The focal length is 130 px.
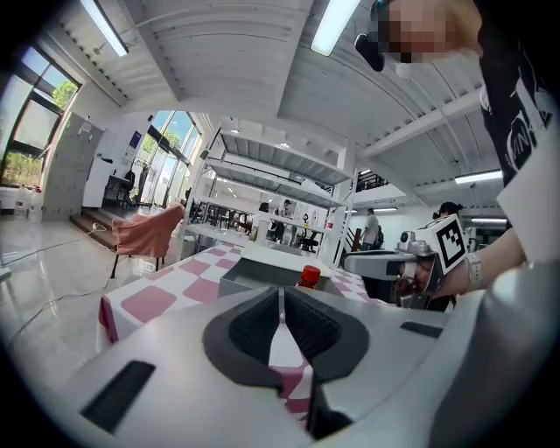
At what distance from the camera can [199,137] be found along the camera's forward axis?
577.3cm

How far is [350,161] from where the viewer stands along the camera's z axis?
2.163 m

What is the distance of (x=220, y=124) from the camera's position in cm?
132.5

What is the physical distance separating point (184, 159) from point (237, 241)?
625.1 centimetres

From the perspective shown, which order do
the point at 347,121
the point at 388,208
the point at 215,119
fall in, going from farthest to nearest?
the point at 215,119 → the point at 388,208 → the point at 347,121

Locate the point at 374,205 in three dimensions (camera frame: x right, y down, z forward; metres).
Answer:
(4.003, -0.765, 4.841)

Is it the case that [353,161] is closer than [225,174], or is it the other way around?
[225,174]

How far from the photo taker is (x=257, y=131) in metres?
6.798

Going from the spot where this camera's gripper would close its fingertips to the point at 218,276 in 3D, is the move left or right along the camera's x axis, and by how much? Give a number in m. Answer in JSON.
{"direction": "left", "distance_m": 0.166}

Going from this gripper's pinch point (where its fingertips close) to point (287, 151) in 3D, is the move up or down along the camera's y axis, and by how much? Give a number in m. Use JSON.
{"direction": "up", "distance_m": 0.944}

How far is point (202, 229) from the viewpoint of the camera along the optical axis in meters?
1.405

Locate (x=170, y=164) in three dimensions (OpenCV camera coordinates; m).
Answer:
(-4.662, -2.527, 4.384)

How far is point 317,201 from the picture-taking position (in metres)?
2.027

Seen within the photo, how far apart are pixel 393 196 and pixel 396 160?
6.164 ft

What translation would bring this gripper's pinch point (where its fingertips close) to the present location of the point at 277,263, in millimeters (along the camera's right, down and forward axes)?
(-13, 46, 203)

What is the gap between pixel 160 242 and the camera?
107.8 centimetres

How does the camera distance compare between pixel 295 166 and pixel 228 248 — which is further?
pixel 295 166

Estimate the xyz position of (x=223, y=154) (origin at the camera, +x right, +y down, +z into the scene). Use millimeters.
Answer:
(-901, -1106, 1884)

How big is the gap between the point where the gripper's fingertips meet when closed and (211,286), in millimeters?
226

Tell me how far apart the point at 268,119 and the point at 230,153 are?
91.1 centimetres

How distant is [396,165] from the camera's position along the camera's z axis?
2.299 m

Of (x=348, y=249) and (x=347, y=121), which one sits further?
(x=348, y=249)

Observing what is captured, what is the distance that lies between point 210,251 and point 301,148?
8.216 m

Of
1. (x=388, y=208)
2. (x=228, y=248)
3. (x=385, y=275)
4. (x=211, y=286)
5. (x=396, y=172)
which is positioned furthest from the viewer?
(x=388, y=208)

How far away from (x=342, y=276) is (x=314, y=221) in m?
4.361

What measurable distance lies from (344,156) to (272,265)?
259.5cm

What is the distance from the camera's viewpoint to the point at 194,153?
5.757m
